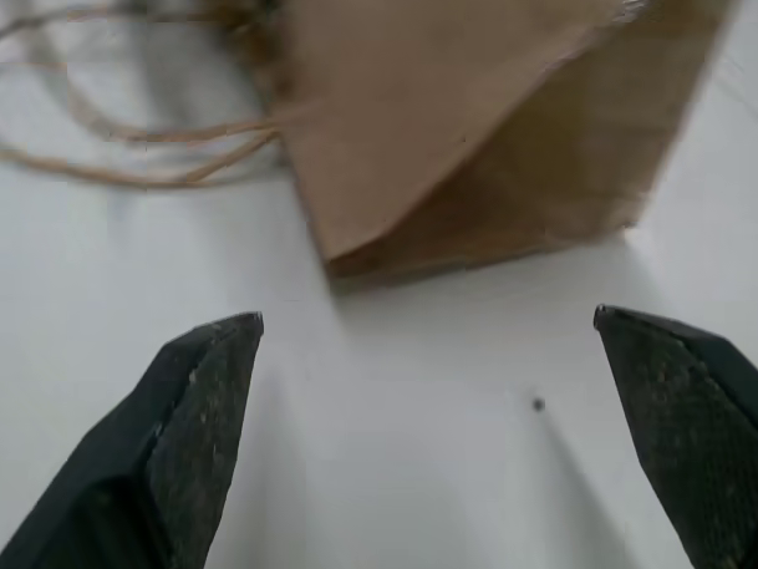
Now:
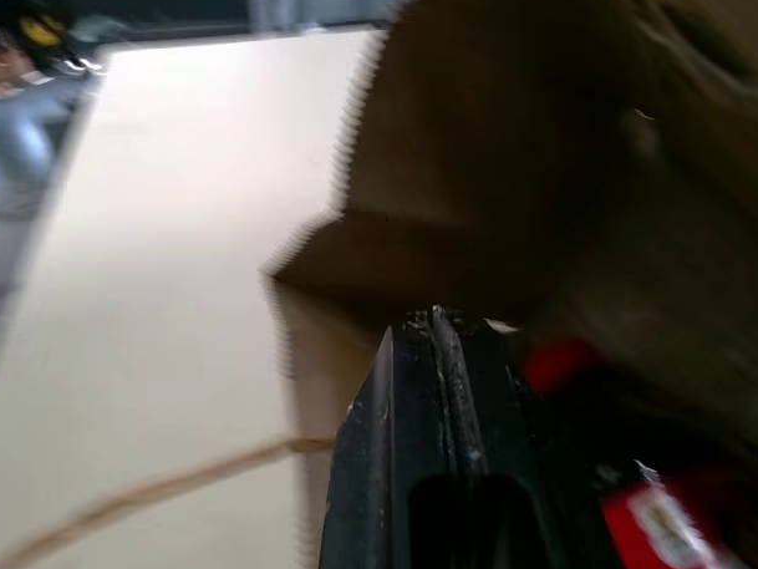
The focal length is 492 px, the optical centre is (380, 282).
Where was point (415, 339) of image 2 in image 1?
on the gripper
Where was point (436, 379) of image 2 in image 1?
on the gripper
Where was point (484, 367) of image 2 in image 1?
on the gripper
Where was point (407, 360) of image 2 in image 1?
on the gripper
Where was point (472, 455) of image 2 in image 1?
on the gripper
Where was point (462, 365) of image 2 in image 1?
on the gripper
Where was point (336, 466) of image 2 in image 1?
on the gripper
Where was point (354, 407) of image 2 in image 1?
on the gripper
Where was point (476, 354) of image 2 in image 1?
on the gripper
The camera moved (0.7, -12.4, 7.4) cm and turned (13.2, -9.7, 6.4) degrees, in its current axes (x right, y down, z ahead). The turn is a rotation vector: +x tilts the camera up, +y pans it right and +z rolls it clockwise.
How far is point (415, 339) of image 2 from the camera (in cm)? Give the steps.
In image 1: it moves with the camera, so can't triangulate
Estimated depth: about 7.8 cm
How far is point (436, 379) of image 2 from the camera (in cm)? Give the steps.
In image 1: it moves with the camera, so can't triangulate
Estimated depth: about 7.0 cm
